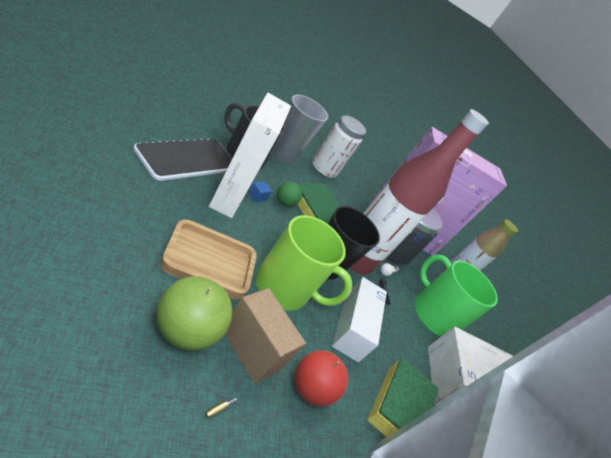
Along the optical axis, the spot at pixel (396, 231) is offset behind the mug at (301, 270) by 12.0 cm.
The range offset of the spot at pixel (417, 246) beyond the spot at pixel (308, 347) is 19.4 cm.
The camera is separated from the bottle at (415, 191) by 61.6 cm.
Of the spot at pixel (534, 333) and the box at (360, 320), the one in front from the camera's view is the box at (360, 320).
Along the camera's viewing axis, the spot at pixel (176, 243) is 57.5 cm out.
The distance from the bottle at (415, 191) to the mug at (301, 270) is 20.6 cm.
